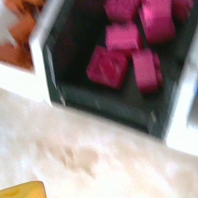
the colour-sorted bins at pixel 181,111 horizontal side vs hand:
Right.
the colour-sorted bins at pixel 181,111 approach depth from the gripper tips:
9.1 centimetres.
